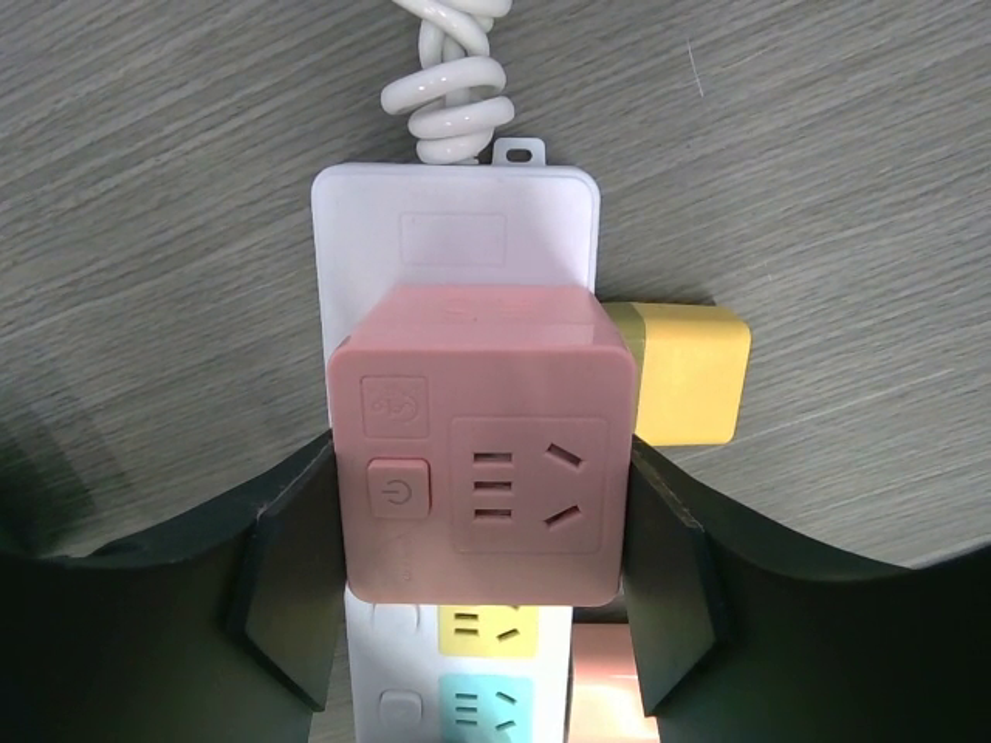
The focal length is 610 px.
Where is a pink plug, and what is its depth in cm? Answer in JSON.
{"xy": [485, 465], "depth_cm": 12.0}
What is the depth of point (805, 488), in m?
0.218
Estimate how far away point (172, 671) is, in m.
0.064
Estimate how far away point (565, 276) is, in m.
0.167
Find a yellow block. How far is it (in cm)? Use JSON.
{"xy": [691, 372], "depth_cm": 17.6}
